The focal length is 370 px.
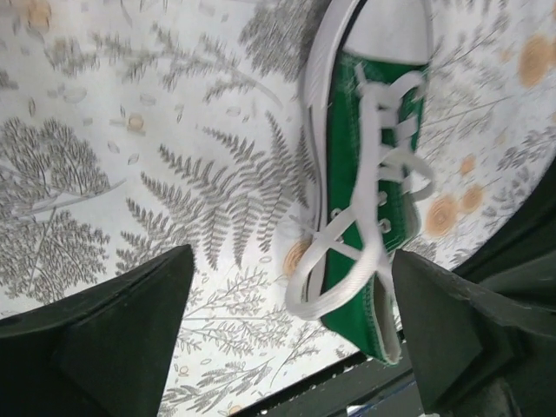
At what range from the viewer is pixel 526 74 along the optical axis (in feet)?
1.125

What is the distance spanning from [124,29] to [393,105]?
0.519 feet

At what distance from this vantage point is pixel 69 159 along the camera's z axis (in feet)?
0.687

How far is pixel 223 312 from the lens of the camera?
277 mm

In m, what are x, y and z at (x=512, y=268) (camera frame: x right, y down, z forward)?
(0.100, 0.026, 0.153)

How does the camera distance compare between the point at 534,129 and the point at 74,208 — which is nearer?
the point at 74,208

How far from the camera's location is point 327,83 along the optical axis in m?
0.231

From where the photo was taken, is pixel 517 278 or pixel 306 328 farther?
pixel 306 328

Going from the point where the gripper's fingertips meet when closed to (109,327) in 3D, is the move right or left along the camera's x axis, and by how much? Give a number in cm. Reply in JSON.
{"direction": "left", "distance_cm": 4.5}

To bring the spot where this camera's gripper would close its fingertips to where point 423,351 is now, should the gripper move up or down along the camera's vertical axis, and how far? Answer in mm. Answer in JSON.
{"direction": "down", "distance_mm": 24}

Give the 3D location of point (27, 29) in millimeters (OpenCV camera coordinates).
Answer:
(-121, -87, 187)

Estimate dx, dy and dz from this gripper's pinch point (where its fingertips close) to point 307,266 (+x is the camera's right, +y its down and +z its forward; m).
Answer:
(0.014, 0.019, 0.105)

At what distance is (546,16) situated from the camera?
0.333 meters

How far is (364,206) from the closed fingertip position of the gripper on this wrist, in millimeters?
79

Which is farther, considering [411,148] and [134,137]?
[411,148]

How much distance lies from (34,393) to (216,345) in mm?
230

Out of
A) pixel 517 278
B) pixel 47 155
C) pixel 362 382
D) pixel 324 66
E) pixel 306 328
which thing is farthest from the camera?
pixel 362 382

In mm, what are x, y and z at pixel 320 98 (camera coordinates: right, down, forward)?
(27, -70, 237)

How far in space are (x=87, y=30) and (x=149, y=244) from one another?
12.4cm

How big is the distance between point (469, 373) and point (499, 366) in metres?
0.014

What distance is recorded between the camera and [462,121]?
1.065 feet

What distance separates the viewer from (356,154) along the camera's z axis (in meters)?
0.234

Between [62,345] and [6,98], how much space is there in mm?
172

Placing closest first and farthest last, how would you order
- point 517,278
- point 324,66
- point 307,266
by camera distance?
point 517,278 → point 324,66 → point 307,266

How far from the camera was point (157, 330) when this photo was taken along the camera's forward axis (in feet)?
0.382

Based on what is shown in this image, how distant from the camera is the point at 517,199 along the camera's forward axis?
0.392m

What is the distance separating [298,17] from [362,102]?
0.232 feet
